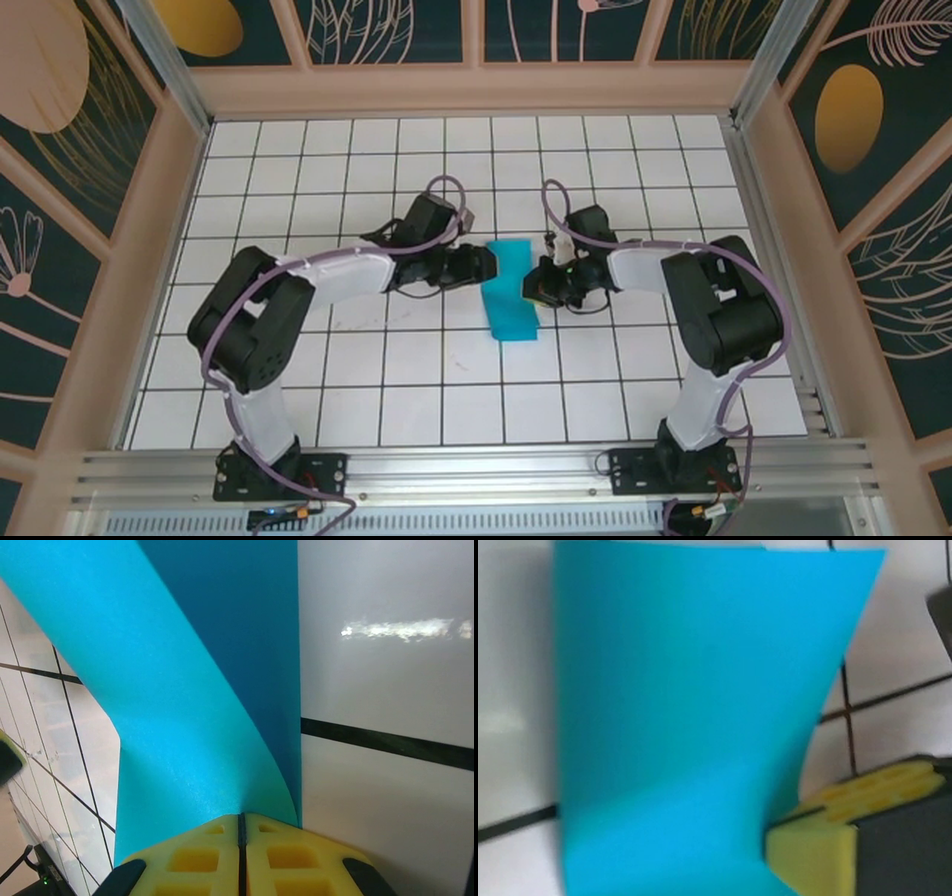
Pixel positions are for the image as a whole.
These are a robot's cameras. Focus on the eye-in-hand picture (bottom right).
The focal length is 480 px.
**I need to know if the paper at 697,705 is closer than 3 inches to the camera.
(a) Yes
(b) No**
(b) No

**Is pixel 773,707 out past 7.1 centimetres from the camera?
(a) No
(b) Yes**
(b) Yes

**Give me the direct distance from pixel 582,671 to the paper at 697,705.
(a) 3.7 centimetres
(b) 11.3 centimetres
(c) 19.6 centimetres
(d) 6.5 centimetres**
(a) 3.7 centimetres

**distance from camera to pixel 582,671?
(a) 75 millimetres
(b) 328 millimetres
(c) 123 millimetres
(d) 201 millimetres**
(c) 123 millimetres

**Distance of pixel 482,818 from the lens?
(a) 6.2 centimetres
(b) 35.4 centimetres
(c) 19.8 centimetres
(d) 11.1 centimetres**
(d) 11.1 centimetres

